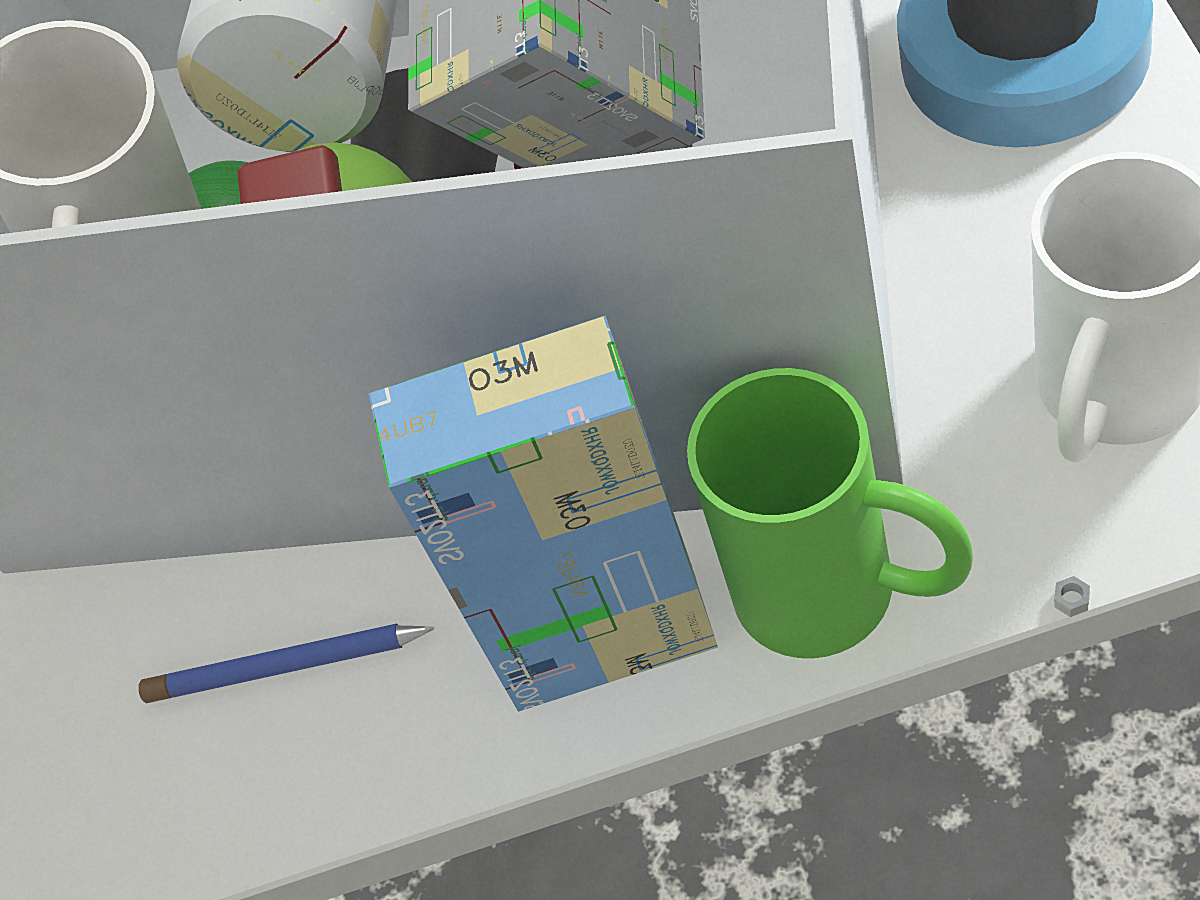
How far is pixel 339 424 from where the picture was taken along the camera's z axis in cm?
76.2

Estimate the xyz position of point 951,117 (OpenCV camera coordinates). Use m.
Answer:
(0.159, -0.150, 0.878)

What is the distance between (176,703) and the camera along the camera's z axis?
816 millimetres

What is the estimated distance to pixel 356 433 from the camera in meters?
0.768

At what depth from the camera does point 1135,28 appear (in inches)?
33.76

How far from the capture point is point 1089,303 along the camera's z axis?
28.18 inches

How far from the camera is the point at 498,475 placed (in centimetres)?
64.3

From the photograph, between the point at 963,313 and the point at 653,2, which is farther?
the point at 963,313

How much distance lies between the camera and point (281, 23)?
29.82 inches

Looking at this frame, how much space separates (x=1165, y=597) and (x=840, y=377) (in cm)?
15.8

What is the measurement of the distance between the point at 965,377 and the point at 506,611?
0.770 ft

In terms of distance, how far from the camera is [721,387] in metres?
0.737

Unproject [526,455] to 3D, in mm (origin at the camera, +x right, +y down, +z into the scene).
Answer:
(-24, 2, 638)

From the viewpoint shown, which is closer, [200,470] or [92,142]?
[200,470]

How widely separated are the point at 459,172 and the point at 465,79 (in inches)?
6.45

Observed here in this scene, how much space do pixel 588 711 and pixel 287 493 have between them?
15.5 cm

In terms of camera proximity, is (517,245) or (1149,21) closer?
(517,245)
